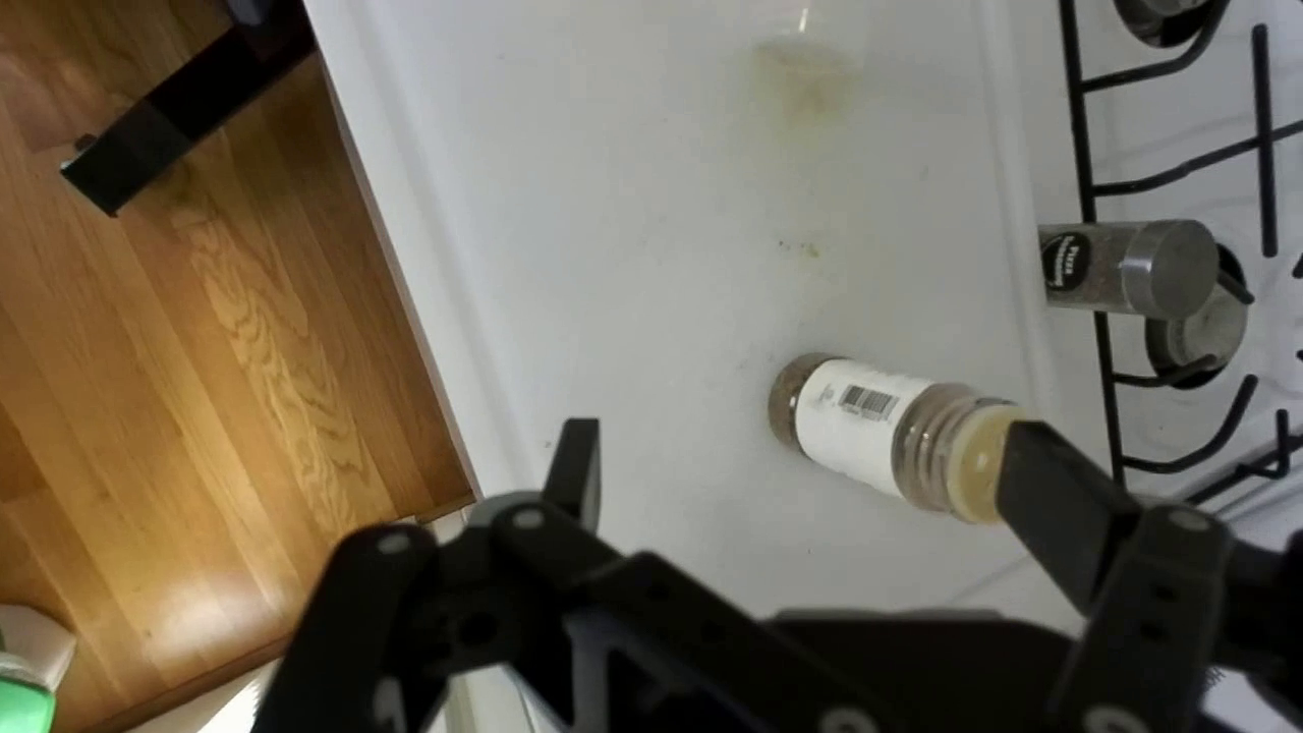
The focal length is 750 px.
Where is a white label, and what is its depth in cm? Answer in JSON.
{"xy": [852, 400], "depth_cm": 27.0}
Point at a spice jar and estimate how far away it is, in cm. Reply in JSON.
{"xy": [902, 431], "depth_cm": 24.3}
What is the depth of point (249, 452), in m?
1.153
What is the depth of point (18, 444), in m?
1.052
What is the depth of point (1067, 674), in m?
0.076
